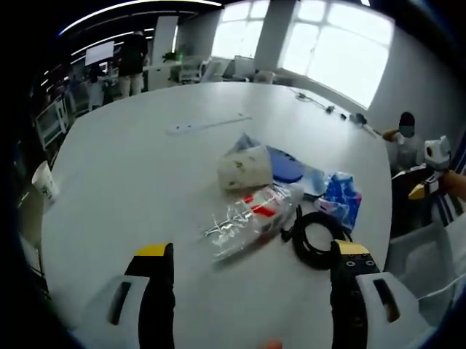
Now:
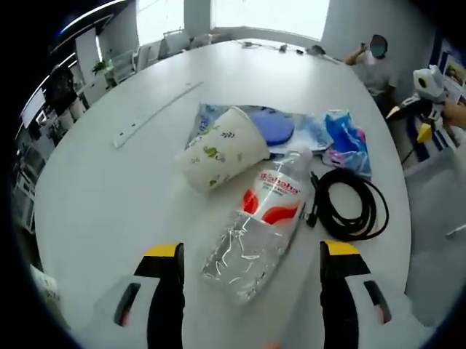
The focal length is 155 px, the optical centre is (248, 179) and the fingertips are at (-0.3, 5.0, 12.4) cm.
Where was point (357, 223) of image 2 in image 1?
[322, 255]
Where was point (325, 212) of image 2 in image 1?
[298, 237]
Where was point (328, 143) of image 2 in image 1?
[322, 192]
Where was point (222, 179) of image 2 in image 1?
[238, 184]
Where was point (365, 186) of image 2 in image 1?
[341, 234]
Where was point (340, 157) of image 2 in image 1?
[327, 205]
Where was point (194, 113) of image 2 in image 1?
[237, 138]
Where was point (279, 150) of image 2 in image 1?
[282, 184]
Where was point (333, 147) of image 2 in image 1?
[326, 197]
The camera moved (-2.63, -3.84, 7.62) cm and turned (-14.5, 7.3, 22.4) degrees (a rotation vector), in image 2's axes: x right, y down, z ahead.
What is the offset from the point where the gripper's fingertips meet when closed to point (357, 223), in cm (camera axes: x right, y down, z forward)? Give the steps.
Match in image 1: (322, 255)
Lens distortion: too large to triangulate
Estimated depth ≈ 15.5 cm
Right of the camera ≈ 13.9 cm
Down from the camera ≈ 5.6 cm
From the fingertips = (right, down, depth) − fingertips = (13.9, 5.6, 15.5) − (-0.3, 5.0, 12.4) = (14.2, 0.6, 3.1) cm
If I closed now, would that point be between the fingertips? no
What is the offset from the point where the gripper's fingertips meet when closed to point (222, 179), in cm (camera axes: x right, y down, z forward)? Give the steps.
Match in image 1: (238, 184)
Lens distortion: small
Without the rotation = (238, 184) rotated by (14.5, -7.3, -22.4) degrees = (213, 153)
Parallax in y = 153 − 179 = -26 px
Pixels from centre = 153 − 179 = -26 px
Depth = (focal length × move down − pixels from centre × move ahead) / parallax = (155 × (-3.84) − (-26) × 7.62) / (-26) = (-595.2 − (-198.12)) / (-26) = -397.08 / (-26) = 15.3 cm
Right of the camera = (x − centre x) × depth / focal length = (222 − 248) × 15.3 / 155 = -2.6 cm
Down from the camera = (y − centre y) × depth / focal length = (179 − 179) × 15.3 / 155 = 0.0 cm
From the fingertips = (right, down, depth) − fingertips = (-2.6, 0.0, 15.3) − (-0.3, 5.0, 12.4) = (-2.3, -5.0, 2.9) cm
If I closed now, would that point be between the fingertips? no
